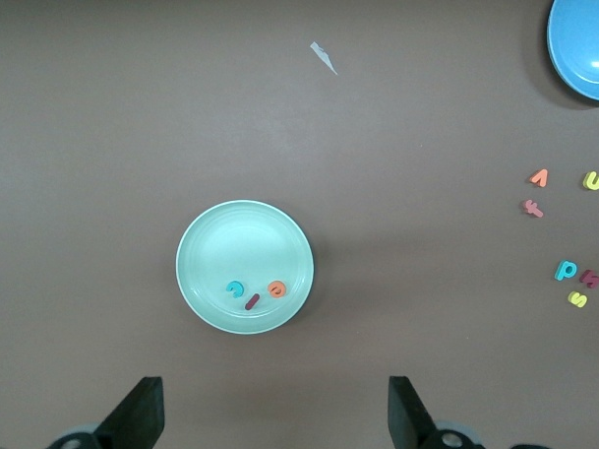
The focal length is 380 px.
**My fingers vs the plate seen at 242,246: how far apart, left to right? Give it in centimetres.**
left by 7.7 cm

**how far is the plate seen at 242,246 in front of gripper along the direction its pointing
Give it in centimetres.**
approx. 40.2 cm

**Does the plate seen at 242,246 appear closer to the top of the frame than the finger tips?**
yes

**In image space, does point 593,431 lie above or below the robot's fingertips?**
below

